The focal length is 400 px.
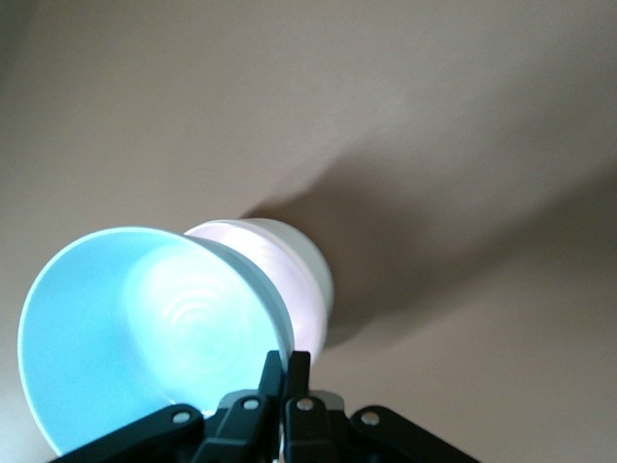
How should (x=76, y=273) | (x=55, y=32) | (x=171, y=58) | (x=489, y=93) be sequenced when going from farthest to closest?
(x=55, y=32) → (x=171, y=58) → (x=489, y=93) → (x=76, y=273)

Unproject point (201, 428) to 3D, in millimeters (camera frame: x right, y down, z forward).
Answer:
(-30, 55, 111)

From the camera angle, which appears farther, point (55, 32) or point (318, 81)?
point (55, 32)

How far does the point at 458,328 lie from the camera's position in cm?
25.5

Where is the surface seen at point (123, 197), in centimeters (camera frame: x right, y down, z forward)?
(-15.9, -2.9, 34.4)

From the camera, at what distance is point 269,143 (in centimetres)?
27.3

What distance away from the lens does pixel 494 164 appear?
22.0cm

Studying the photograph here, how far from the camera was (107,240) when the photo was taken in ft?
0.550

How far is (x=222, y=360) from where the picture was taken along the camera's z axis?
20.4cm

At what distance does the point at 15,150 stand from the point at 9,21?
0.114 m

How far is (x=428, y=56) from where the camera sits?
0.716 ft

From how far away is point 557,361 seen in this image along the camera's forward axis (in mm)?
235

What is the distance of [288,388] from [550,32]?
0.207 m

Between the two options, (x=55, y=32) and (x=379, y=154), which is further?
(x=55, y=32)

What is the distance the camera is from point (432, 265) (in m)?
0.250

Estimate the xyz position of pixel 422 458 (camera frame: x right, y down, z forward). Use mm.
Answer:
(27, 54, 93)

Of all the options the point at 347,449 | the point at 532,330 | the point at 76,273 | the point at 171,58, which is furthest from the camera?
the point at 171,58

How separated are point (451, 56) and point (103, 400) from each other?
9.81 inches

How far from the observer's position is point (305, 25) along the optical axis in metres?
0.241

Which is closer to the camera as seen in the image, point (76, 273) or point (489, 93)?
point (76, 273)

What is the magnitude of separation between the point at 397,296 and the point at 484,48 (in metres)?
0.156

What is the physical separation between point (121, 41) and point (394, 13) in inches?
8.13
